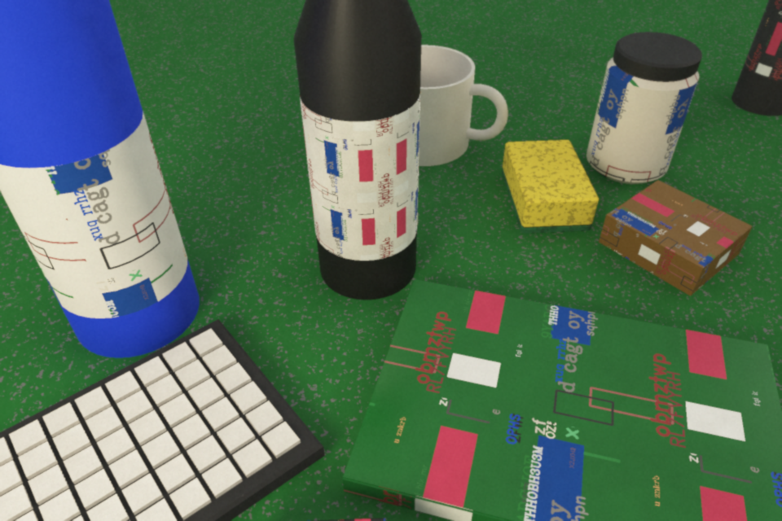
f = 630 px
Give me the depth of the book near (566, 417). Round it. approx. 0.38 metres
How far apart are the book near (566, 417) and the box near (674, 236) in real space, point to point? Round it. approx. 0.19 metres
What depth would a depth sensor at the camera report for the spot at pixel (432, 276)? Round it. approx. 0.49 metres
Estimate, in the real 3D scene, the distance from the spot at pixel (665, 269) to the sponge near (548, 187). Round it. approx. 0.11 metres
